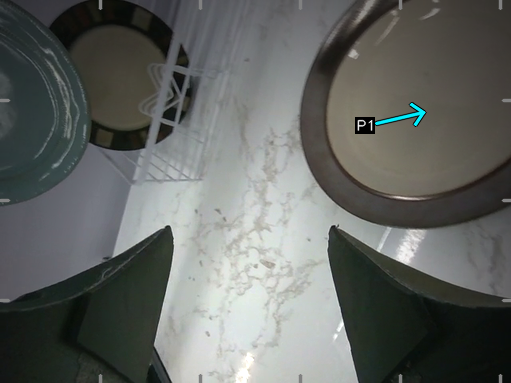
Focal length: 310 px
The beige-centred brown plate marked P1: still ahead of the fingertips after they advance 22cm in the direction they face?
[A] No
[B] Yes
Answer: A
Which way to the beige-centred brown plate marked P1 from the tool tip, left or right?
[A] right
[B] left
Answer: A
